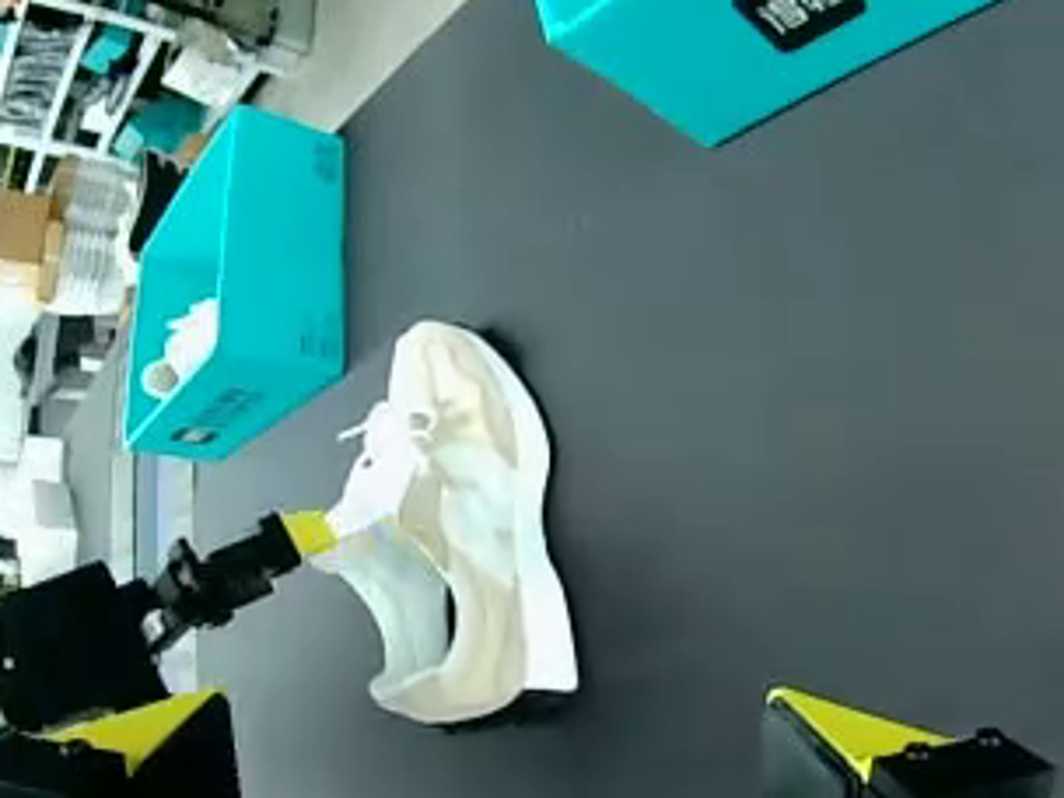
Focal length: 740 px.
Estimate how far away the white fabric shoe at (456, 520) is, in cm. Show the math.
Real span ≈ 12.8 cm
Opposite edges: (341, 535), (539, 510)
Span in the image = √((539 - 341)² + (535 - 510)²) = 200 px
Depth = focal length · real span / span in the image = 740 · 12.8 / 200 = 47.4 cm
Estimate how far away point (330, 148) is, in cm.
78.0
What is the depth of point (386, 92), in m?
0.738
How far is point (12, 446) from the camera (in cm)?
397.0
